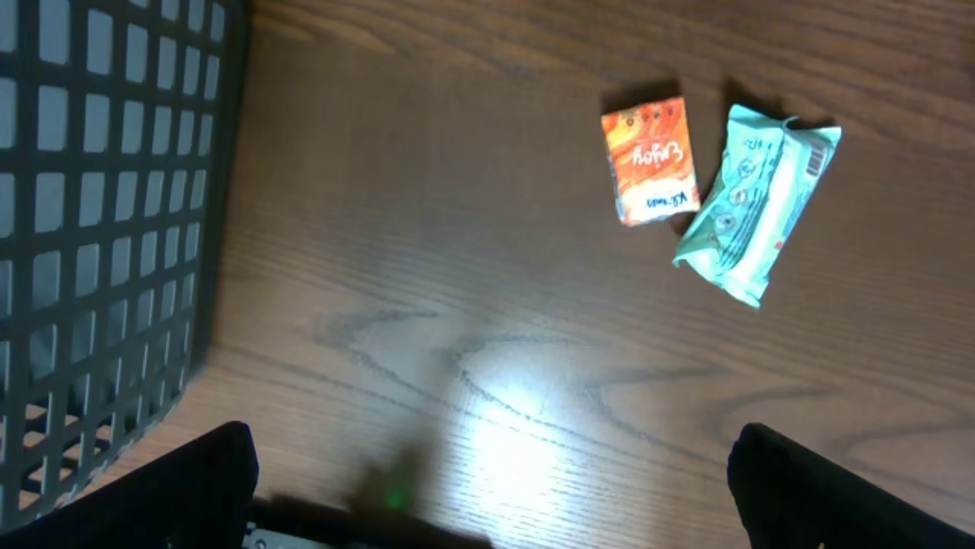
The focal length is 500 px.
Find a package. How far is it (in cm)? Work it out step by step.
Position in the image: (777, 159)
Edges: (722, 287), (787, 121)
Size in the image = √((787 − 722)² + (287 − 121)²) = 178 px
Real size ≈ 11.6 cm
Depth = focal length × real size ÷ size in the image = 500 × 11.6 ÷ 178 = 32.6 cm
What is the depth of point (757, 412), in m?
0.376
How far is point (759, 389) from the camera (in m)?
0.372
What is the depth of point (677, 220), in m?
0.355
